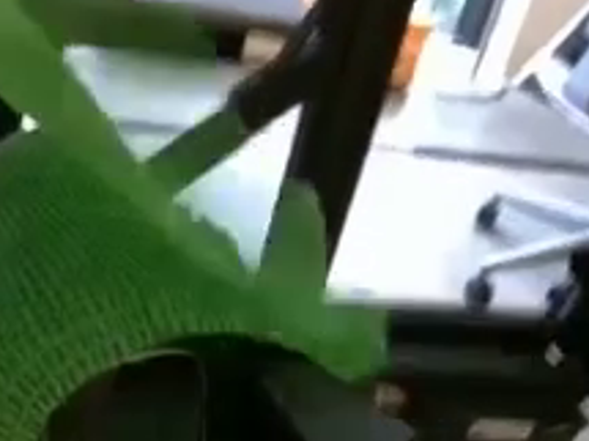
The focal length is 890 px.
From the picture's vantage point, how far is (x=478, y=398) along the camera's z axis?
0.645m

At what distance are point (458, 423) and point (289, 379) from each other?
1.927ft

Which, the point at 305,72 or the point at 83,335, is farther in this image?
the point at 305,72

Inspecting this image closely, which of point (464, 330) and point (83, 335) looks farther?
point (464, 330)

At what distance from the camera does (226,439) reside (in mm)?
94

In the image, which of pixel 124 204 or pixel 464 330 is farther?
pixel 464 330

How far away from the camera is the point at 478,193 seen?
2.653m

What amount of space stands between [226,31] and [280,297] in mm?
769

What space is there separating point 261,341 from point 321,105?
0.417 metres

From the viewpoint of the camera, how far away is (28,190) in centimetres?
12.0

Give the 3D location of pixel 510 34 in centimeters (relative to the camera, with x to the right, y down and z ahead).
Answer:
(75.4, -67.3, 340.8)

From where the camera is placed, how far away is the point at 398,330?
66.9cm

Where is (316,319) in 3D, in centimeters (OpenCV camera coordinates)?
(0.2, 1.1, 10.1)

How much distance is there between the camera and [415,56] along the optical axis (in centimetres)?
322.5

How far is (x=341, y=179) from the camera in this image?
530 mm

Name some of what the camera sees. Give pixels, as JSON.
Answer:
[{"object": "curved band", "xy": [80, 267]}]

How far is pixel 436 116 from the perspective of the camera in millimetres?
3079

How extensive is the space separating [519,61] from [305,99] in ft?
10.131
